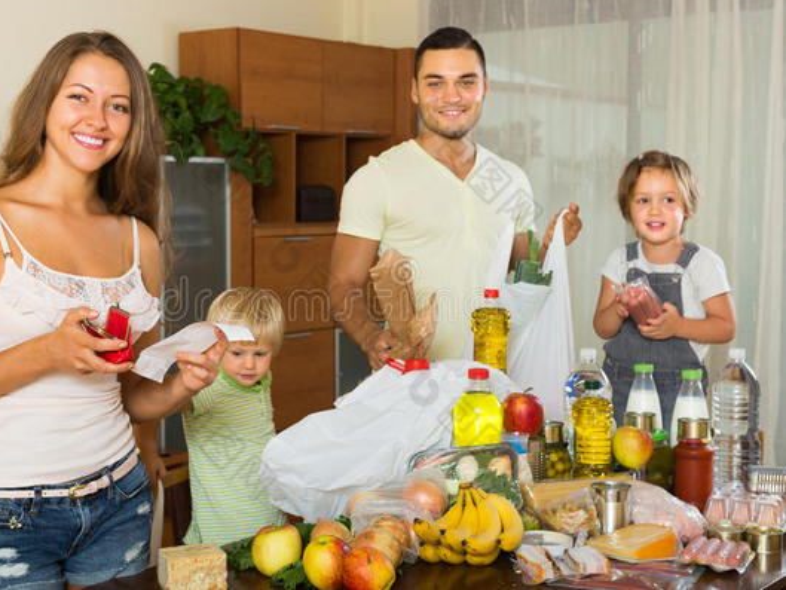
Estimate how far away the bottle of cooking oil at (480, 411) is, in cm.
189.2
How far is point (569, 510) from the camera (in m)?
1.76
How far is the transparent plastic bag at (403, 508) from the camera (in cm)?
169.2
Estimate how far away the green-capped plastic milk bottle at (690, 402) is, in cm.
212.1
